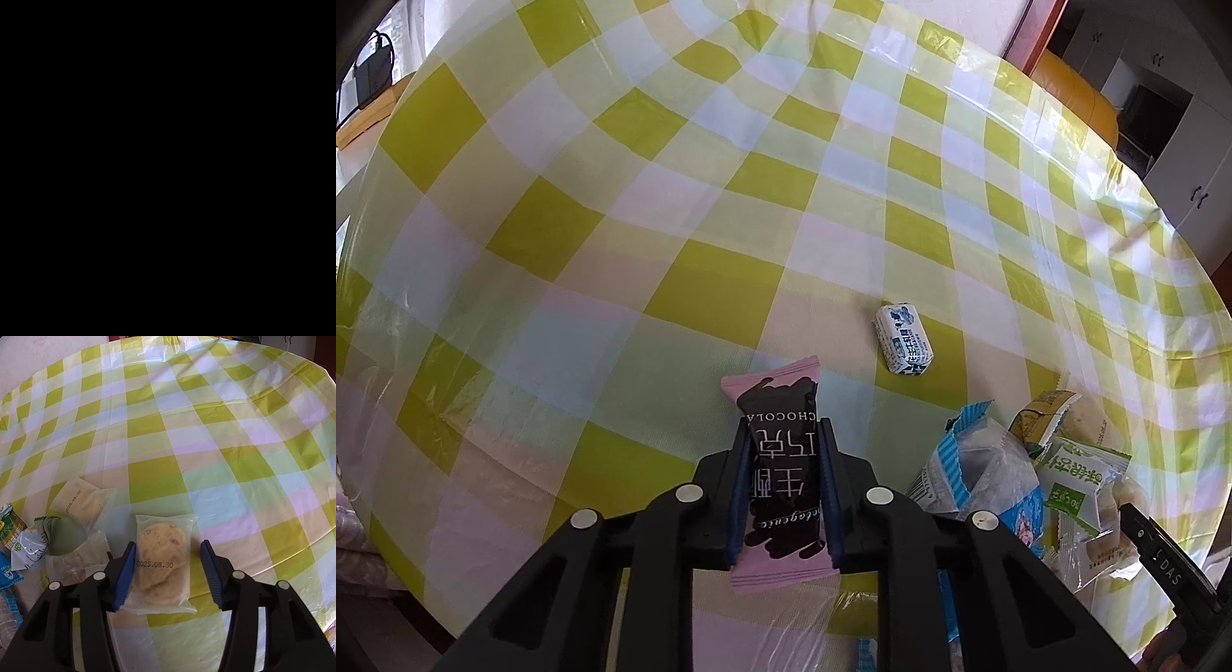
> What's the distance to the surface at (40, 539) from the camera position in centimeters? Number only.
9.8
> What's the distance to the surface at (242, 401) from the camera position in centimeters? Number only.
21.8
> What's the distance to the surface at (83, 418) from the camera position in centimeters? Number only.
25.1
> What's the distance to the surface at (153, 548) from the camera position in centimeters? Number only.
11.3
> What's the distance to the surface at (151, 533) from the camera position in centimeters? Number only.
11.8
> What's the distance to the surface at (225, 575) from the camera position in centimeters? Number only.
7.5
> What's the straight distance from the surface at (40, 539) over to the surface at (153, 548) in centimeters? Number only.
9.6
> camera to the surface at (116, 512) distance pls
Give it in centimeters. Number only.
14.5
